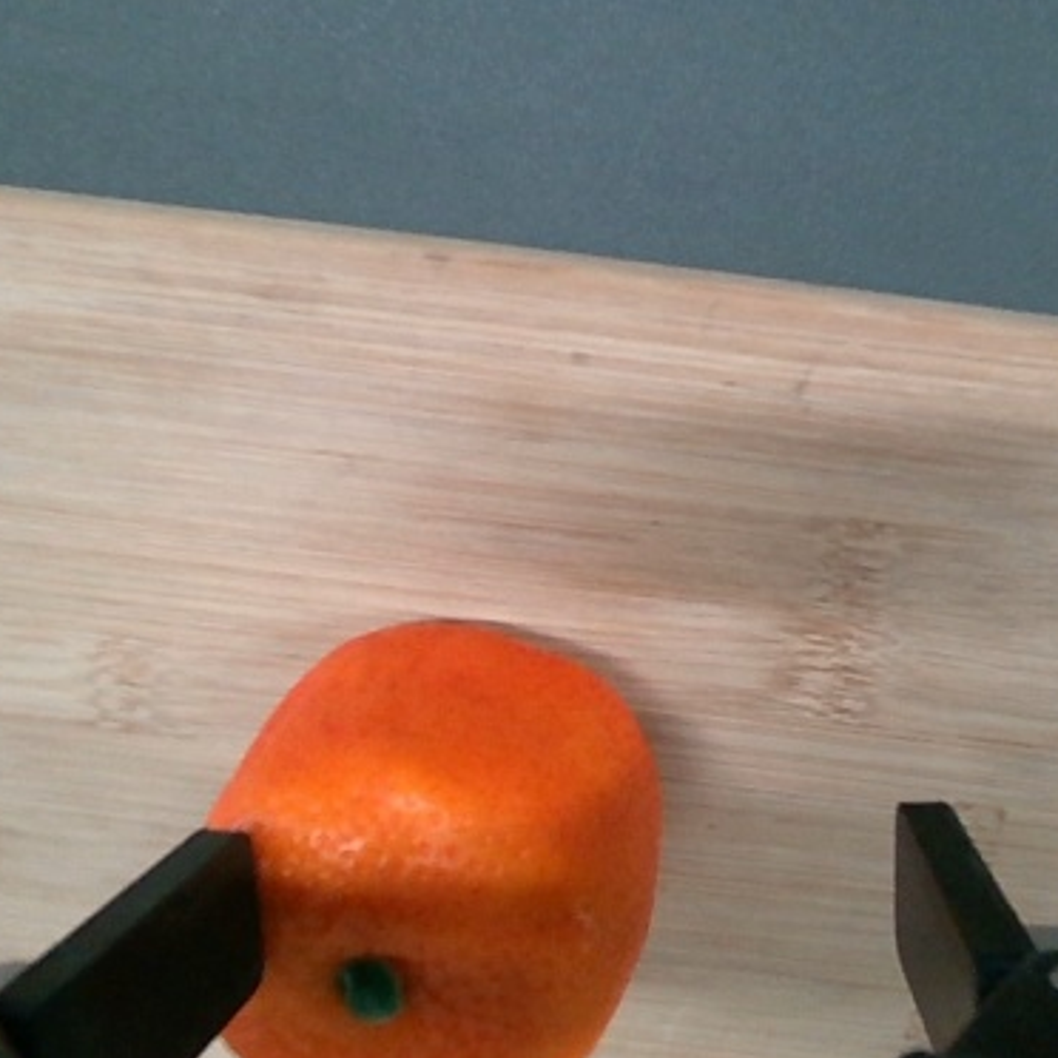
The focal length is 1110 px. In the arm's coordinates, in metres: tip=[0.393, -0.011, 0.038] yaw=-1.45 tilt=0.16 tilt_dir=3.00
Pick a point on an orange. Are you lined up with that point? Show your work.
Orange: pixel (447, 797)
Spot straight below the gripper: (579, 878)
Error right in the picture ≈ -0.017 m
Error up in the picture ≈ 0.019 m
Picture right, in the arm's axes = (cos(yaw), sin(yaw)) = (cos(-1.45), sin(-1.45)) = (0.121, -0.993)
Picture up, in the arm's axes = (-sin(yaw), cos(yaw)) = (0.993, 0.121)
Move = error right × picture right + error up × picture up = -0.017 × (0.121, -0.993) + 0.019 × (0.993, 0.121) = (0.017, 0.019) m
New position = tip + move = (0.393, -0.011) + (0.017, 0.019) = (0.410, 0.008) m
Distance to move = √(0.017² + 0.019²) = 0.025 m
Lined up (within 0.02 m)? 0.025 ≥ 0.02, so no
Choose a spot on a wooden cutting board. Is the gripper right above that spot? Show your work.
Wooden cutting board: pixel (81, 462)
Spot straight below the gripper: (579, 878)
Error right in the picture ≈ -0.086 m
Error up in the picture ≈ 0.057 m
Picture right, in the arm's axes = (cos(yaw), sin(yaw)) = (cos(-1.45), sin(-1.45)) = (0.121, -0.993)
Picture up, in the arm's axes = (-sin(yaw), cos(yaw)) = (0.993, 0.121)
Move = error right × picture right + error up × picture up = -0.086 × (0.121, -0.993) + 0.057 × (0.993, 0.121) = (0.046, 0.092) m
New position = tip + move = (0.393, -0.011) + (0.046, 0.092) = (0.439, 0.081) m
Distance to move = √(0.046² + 0.092²) = 0.103 m
Lined up (within 0.02 m)? 0.103 ≥ 0.02, so no
